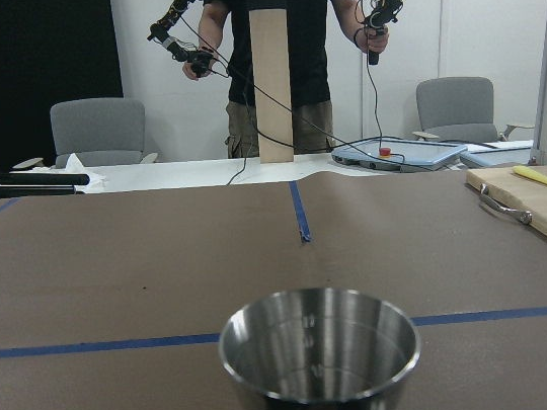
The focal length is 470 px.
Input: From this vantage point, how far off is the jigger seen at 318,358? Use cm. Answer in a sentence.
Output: The image puts the jigger seen at 318,358 at a depth of 21.0 cm.
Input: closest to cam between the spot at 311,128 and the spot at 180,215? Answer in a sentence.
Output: In the depth comparison of the spot at 311,128 and the spot at 180,215, the closer one is the spot at 180,215.
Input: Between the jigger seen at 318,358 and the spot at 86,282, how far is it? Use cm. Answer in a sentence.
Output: From the spot at 86,282 to the jigger seen at 318,358 it is 27.7 cm.
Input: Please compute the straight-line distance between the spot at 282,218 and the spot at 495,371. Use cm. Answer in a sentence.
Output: The straight-line distance between the spot at 282,218 and the spot at 495,371 is 31.5 cm.
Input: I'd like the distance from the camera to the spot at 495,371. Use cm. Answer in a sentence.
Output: Relative to the camera, the spot at 495,371 sits at a depth of 26.9 cm.
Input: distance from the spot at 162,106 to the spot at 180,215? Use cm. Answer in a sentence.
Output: The straight-line distance between the spot at 162,106 and the spot at 180,215 is 206.1 cm.
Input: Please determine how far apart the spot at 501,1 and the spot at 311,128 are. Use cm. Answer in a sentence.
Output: The estimated distance from the spot at 311,128 to the spot at 501,1 is 153.2 cm.
